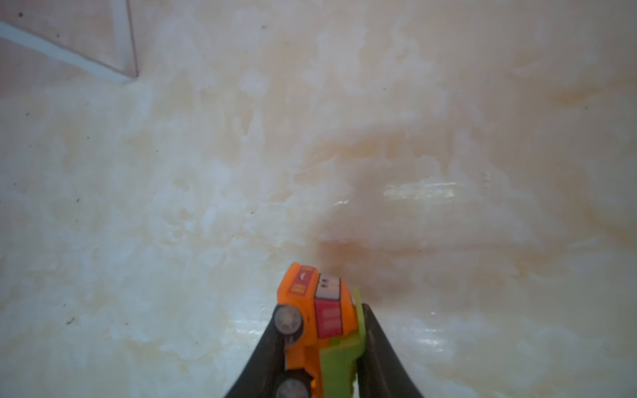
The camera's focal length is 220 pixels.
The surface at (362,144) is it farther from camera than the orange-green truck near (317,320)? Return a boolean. True
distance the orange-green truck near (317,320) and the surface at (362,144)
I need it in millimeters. It comes to 82 mm.
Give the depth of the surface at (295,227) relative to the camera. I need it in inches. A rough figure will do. Roughly 5 in.
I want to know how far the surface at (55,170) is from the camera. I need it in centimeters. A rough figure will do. It's 16 cm away.
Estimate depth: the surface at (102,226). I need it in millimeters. Its depth is about 157 mm.
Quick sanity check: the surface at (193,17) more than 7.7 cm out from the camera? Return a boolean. True
